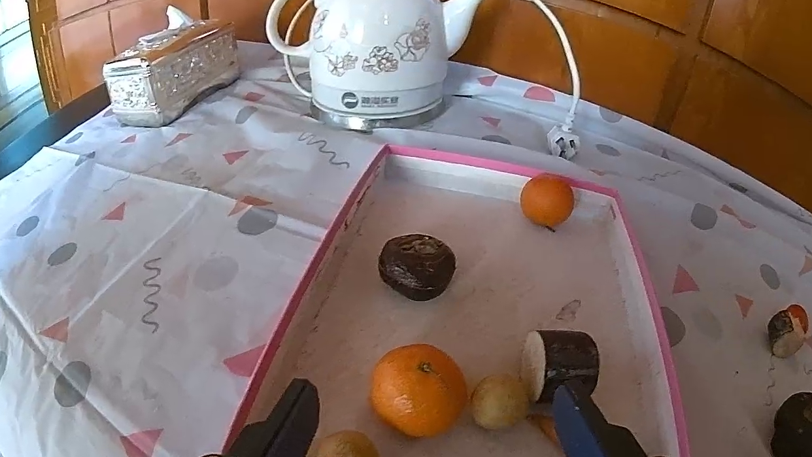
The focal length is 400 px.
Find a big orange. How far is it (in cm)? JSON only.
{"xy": [419, 388], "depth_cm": 15.2}
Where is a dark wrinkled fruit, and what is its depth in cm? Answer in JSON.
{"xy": [417, 266], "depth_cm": 21.4}
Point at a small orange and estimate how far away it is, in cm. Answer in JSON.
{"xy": [546, 199], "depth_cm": 26.8}
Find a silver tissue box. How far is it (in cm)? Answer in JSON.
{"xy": [174, 73], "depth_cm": 36.6}
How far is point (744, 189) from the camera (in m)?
0.42
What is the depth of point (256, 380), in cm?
15.0
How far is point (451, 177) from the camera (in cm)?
30.5
